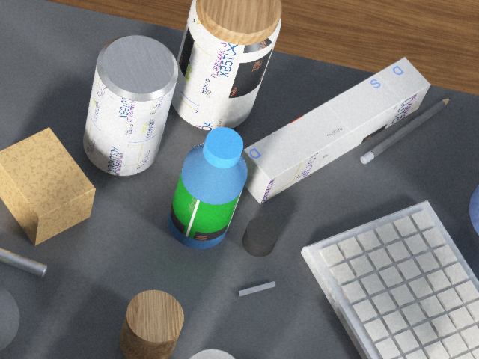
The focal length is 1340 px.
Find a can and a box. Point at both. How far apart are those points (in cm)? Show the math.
Can: pixel (129, 104), depth ≈ 106.8 cm
Box: pixel (44, 186), depth ≈ 108.8 cm
Gap in the image plane ≈ 9.6 cm
Depth gap = 108.8 − 106.8 = 2.0 cm
Straight-line distance = √(gap in the image plane² + depth gap²) = √(9.6² + 2.0²) = 9.8 cm
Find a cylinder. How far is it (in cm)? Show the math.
Location: (151, 326)
Edges: (124, 319), (178, 334)
Span in pixels = √((178 − 124)² + (334 − 319)²) = 56 px
Actual span ≈ 4.4 cm
Distance = focal length × actual span / span in pixels = 1340 × 4.4 / 56 = 105.3 cm
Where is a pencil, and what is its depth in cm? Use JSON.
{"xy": [403, 131], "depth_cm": 124.0}
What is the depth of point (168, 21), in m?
2.428
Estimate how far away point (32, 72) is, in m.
1.203
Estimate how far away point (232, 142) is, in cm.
105.1
